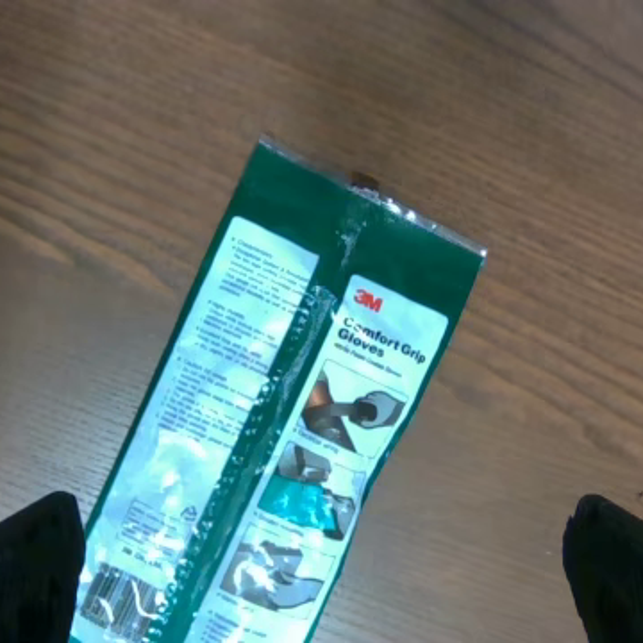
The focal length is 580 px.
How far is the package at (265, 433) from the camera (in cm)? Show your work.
True size ≈ 12.7 cm
Edge pixels: (153, 383), (371, 480)
Size in pixels = sqrt((371 - 153)^2 + (480 - 383)^2) = 239 px
Distance from the camera = focal length * true size / size in pixels = 580 * 12.7 / 239 = 30.8 cm
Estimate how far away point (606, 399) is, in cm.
33.5
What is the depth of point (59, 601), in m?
0.094
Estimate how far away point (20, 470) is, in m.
0.312
